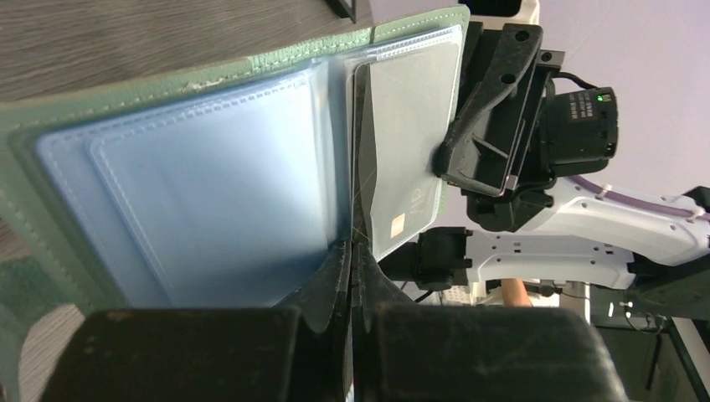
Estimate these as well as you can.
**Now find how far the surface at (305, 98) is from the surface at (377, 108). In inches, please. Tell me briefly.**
The straight-line distance between the surface at (377, 108) and the surface at (305, 98) is 1.3 in.

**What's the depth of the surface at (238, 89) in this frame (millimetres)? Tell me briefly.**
The distance between the lens and the surface at (238, 89) is 96 mm.

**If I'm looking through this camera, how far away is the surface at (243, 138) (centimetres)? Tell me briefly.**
The depth of the surface at (243, 138) is 10.1 cm.

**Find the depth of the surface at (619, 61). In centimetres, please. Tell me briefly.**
The camera is separated from the surface at (619, 61) by 59.9 cm.

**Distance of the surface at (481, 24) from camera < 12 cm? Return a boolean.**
false

